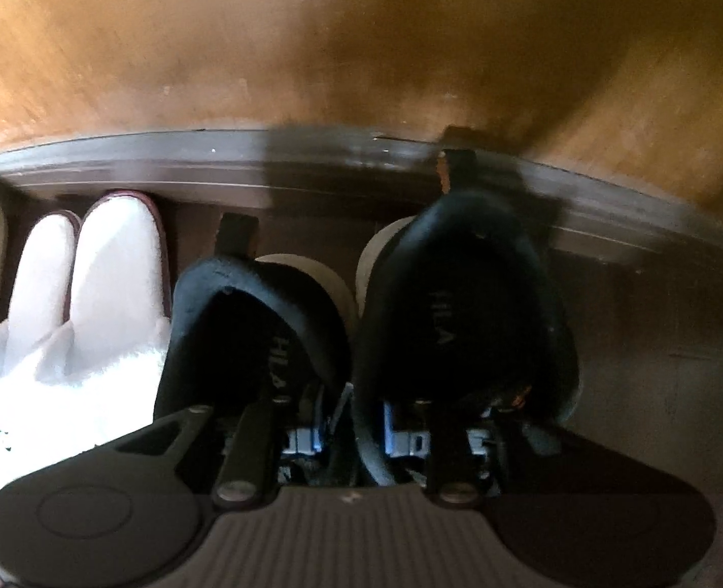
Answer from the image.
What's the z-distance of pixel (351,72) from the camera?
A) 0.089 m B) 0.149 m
B)

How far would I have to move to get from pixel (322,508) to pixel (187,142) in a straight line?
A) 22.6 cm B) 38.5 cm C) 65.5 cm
A)

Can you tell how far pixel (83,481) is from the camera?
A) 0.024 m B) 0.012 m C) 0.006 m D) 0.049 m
D)

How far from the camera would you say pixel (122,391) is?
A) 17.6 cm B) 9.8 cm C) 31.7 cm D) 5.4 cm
A)

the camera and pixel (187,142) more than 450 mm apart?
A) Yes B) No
B)

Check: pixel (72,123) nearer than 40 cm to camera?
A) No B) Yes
B)

